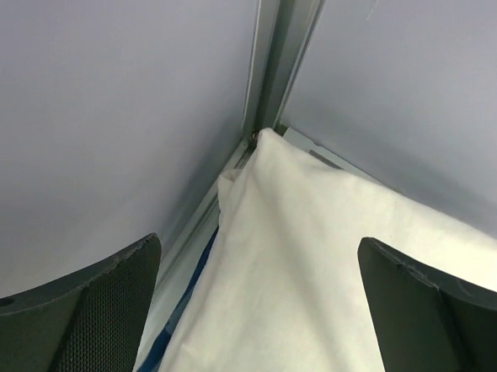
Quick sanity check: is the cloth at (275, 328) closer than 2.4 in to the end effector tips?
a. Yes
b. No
b
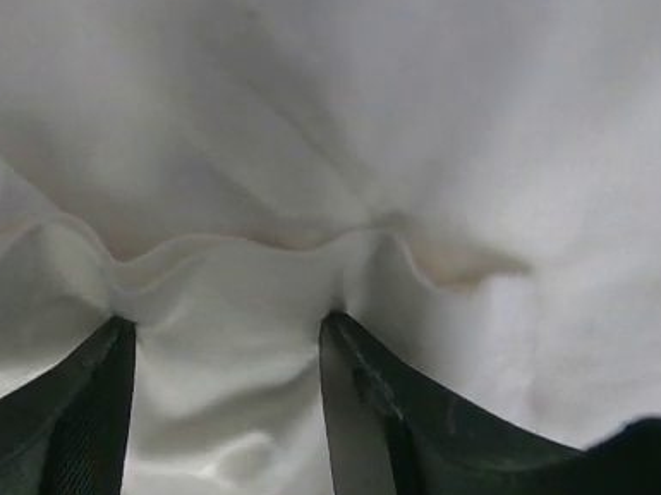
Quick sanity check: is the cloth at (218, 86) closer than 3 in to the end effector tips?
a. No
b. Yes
b
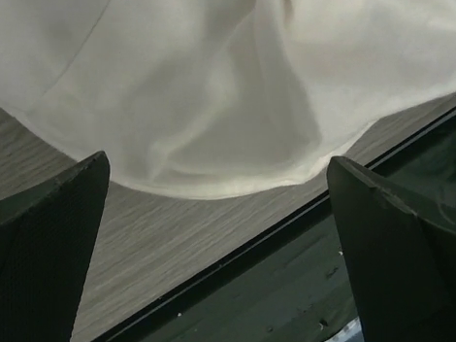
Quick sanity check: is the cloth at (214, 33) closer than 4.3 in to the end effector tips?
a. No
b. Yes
b
